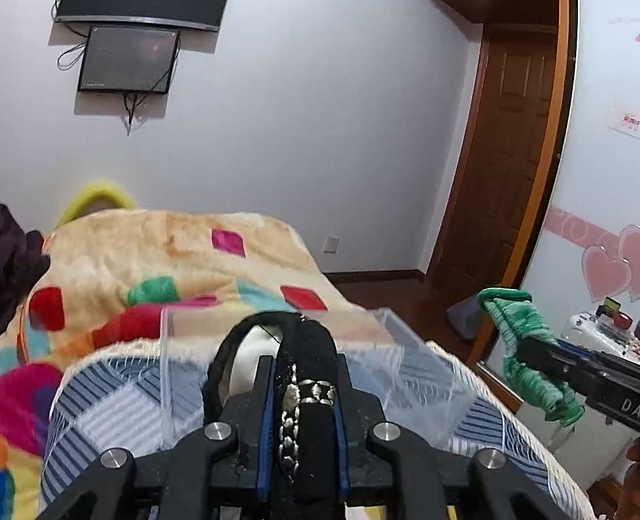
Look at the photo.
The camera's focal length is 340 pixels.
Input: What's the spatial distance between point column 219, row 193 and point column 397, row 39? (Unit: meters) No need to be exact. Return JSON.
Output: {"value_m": 1.4}
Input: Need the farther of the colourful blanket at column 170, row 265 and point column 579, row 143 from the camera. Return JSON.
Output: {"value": "point column 579, row 143"}
